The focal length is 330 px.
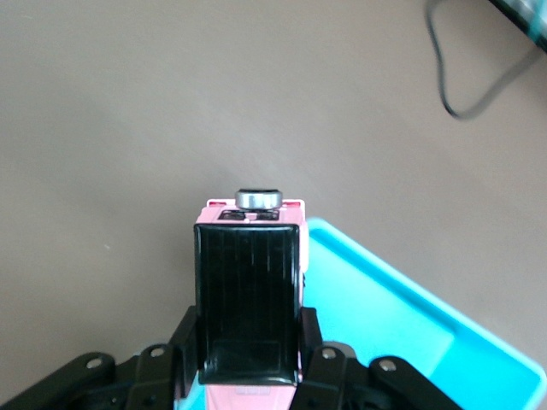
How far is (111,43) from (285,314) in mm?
329

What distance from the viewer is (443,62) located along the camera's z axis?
356 mm

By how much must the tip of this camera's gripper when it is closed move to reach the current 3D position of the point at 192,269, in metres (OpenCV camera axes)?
(-0.075, 0.006, 0.179)

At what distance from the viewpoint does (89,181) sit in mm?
332

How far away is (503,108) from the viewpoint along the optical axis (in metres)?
0.36

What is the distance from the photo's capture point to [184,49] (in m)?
0.34

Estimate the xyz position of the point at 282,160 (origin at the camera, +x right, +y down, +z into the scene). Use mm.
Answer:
(7, -48, 346)

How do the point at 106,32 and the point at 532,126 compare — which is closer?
the point at 106,32

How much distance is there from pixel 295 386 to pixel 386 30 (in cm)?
35.5

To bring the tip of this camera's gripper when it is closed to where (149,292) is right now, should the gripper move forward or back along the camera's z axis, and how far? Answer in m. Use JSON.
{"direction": "forward", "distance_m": 0.176}

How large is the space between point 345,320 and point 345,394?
10.45 inches

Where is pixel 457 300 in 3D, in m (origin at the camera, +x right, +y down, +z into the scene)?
(0.203, 0.105, 0.366)

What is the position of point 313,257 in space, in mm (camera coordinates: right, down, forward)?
(40, 54, 351)

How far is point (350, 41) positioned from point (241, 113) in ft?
0.46

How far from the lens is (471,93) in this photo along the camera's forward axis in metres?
0.36

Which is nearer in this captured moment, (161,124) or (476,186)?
(161,124)

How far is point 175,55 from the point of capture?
0.33 meters

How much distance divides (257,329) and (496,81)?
0.38 meters

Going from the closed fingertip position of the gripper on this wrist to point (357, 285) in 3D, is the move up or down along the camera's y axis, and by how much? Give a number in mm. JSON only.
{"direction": "down", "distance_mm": 26}

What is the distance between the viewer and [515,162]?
0.37 m

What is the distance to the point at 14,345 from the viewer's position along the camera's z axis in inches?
13.04

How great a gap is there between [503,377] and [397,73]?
1.021ft

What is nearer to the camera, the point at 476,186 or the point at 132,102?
the point at 132,102

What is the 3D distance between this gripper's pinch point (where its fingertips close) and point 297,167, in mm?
212

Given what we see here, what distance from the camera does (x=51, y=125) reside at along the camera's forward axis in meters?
0.33
